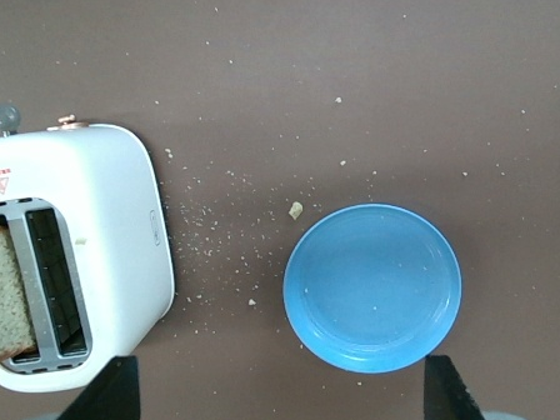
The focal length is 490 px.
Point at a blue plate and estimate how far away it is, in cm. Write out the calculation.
Pixel: (373, 274)
Edge pixels: (284, 288), (460, 288)
Size in pixels = 460 − 284 = 176 px
Actual size ≈ 19.7 cm
Depth = focal length × actual size ÷ size in pixels = 490 × 19.7 ÷ 176 = 54.8 cm
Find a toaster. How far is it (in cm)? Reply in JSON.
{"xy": [73, 186], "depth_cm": 38.9}
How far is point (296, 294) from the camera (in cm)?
55.3
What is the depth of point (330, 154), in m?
0.54
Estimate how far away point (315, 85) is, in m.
0.53
